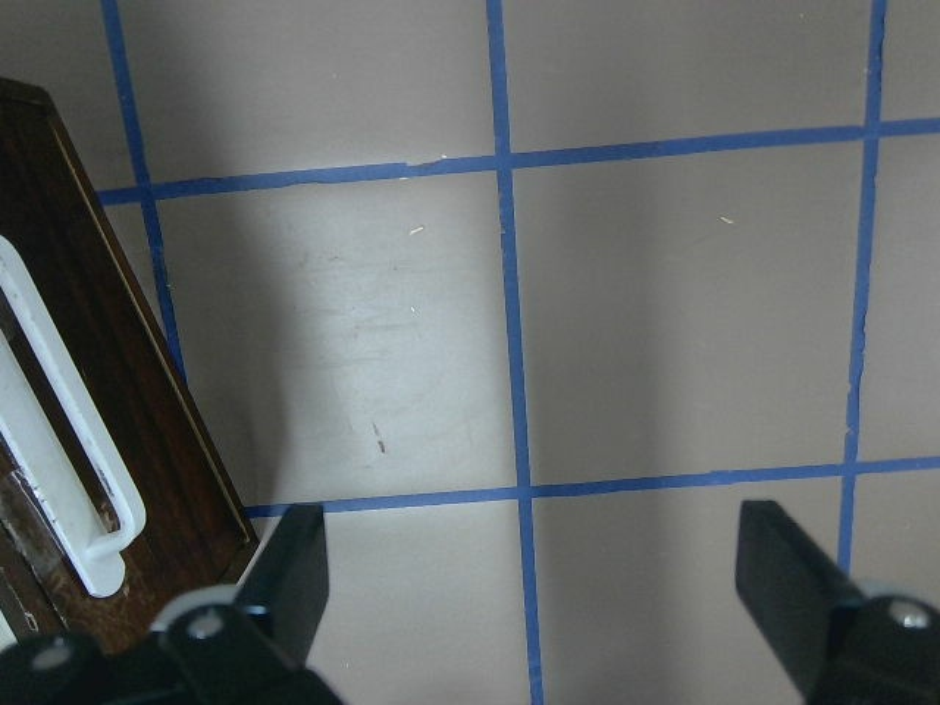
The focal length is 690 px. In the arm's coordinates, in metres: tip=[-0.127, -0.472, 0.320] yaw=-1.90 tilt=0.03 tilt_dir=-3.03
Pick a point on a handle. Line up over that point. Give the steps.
Handle: pixel (93, 550)
Where the gripper would land: (503, 301)
Offset right in the image ≈ -0.201 m
Offset up in the image ≈ -0.090 m
Image right, in the arm's axes = (cos(yaw), sin(yaw)) = (cos(-1.90), sin(-1.90)) = (-0.323, -0.946)
Image up, in the arm's axes = (-sin(yaw), cos(yaw)) = (0.946, -0.323)
Move = offset right × image right + offset up × image up = -0.201 × (-0.323, -0.946) + (-0.090) × (0.946, -0.323) = (-0.020, 0.219) m
New position = tip + move = (-0.127, -0.472) + (-0.020, 0.219) = (-0.147, -0.253) m
Length of the move = √((-0.020)² + 0.219²) = 0.220 m
Lined up to begin with (within 0.02 m)? 0.220 ≥ 0.02, so no
